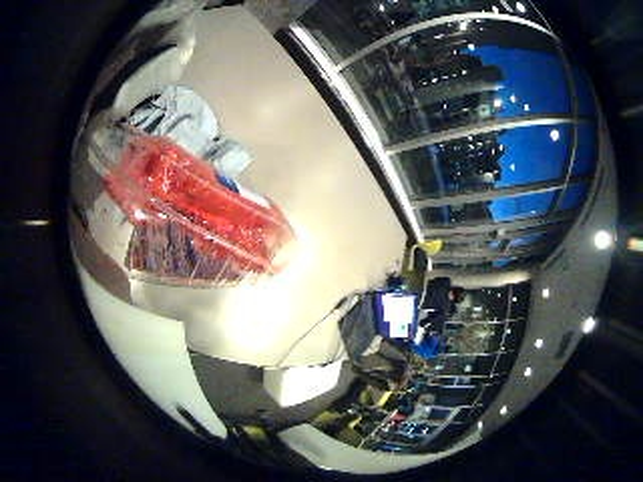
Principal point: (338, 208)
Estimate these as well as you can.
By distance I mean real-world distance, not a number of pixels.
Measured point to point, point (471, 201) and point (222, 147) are 3060 mm apart.
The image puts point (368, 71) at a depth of 1386 mm.
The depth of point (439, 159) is 2002 mm.
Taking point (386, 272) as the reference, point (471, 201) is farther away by 1208 mm.
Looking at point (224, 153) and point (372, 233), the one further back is point (372, 233).
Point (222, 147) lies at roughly 272 mm from the camera.
